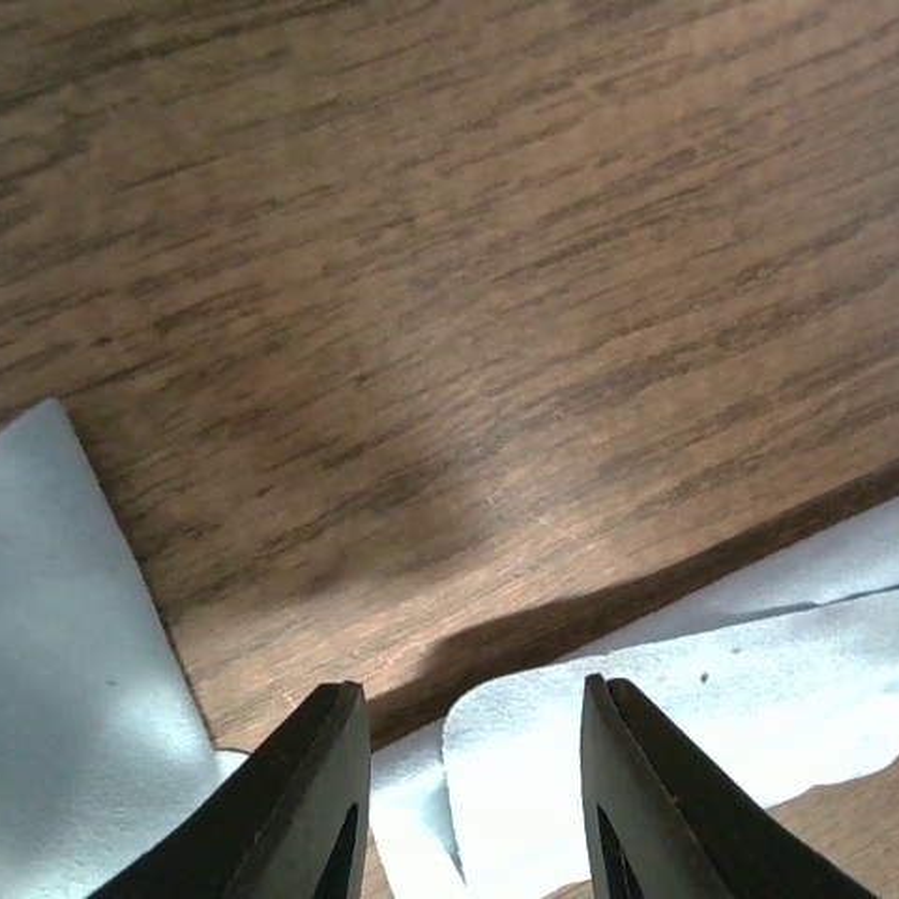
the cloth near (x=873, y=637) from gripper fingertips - 7.6 cm
